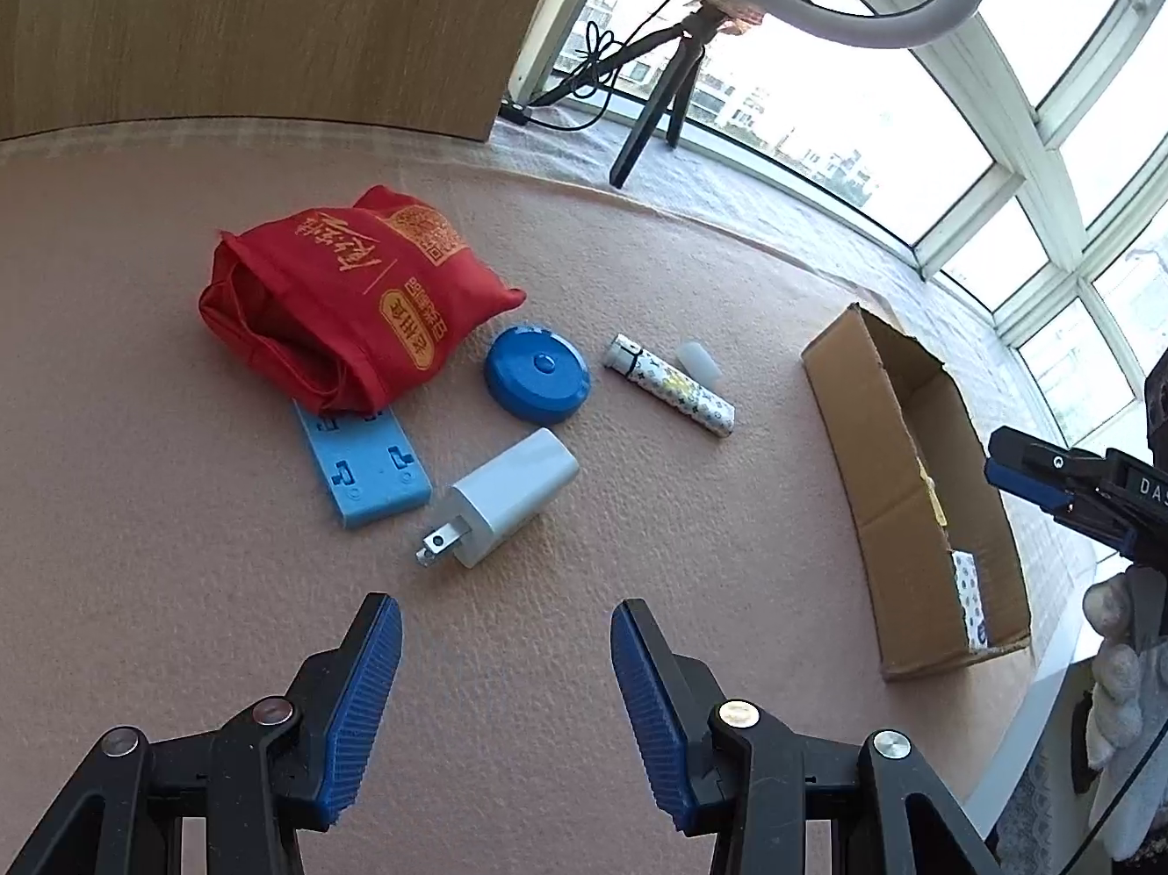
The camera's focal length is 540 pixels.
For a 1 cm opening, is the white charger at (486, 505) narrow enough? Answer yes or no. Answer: No
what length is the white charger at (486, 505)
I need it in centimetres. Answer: Roughly 6.7 cm
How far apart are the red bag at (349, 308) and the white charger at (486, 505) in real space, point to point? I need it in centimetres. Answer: Roughly 8.9 cm
